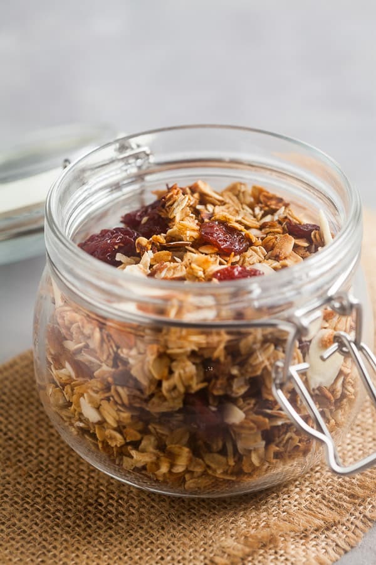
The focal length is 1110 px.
> Under 20cm from the camera, the dried cranberry near (111, 244)?
no
> What is the depth value of the sliced almond near (320, 366)?
It's 32.4cm away.
> I want the one farther from the camera, the jar rim or point (339, 484).
That's point (339, 484).
> Compare point (287, 156) with point (109, 427): which one is closer to the camera?
Point (109, 427), by the look of it.
> What's the range from the camera to point (180, 145)?
The camera is 39.5cm from point (180, 145).
> Roughly how far is the jar rim near (203, 287) from the sliced almond near (320, 366) in the actual scene?
Somewhere around 4.7cm.
